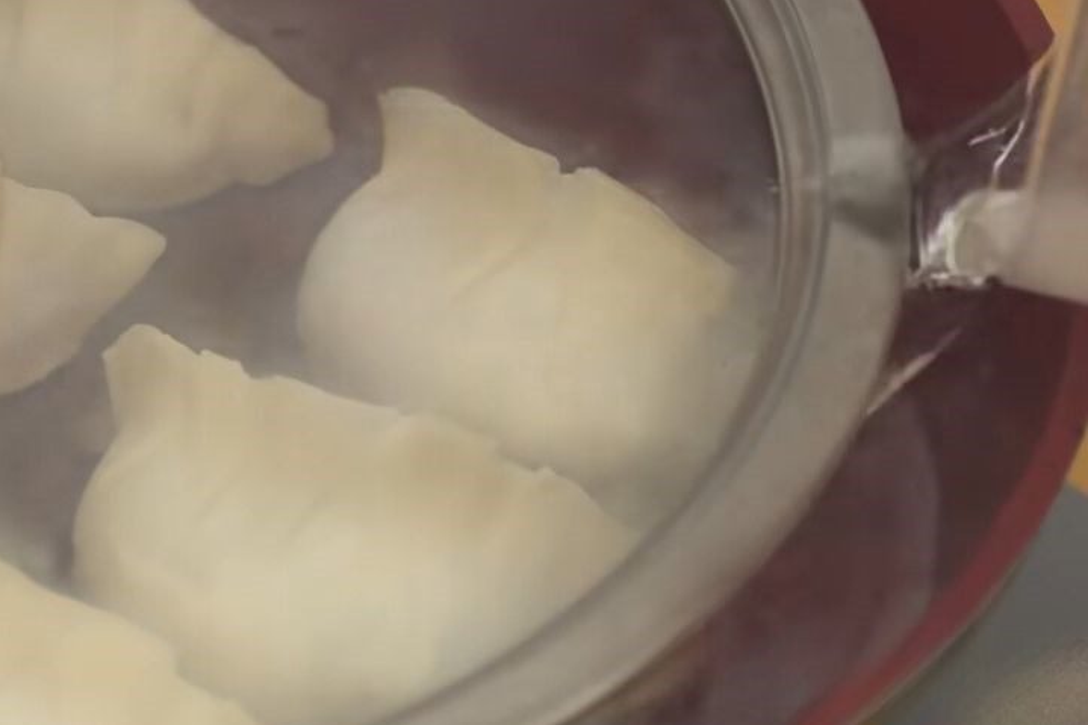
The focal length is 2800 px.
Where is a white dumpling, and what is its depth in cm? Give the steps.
Pixel: (321, 541)
Opposite edges: (90, 486), (571, 600)
Size in pixels = √((571 - 90)² + (600 - 486)²) = 494 px
Physical size ≈ 7.2 cm
Depth = focal length × physical size / size in pixels = 2800 × 7.2 / 494 = 40.8 cm
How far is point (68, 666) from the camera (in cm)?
39.4
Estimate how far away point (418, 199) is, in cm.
45.0
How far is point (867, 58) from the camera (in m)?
0.429
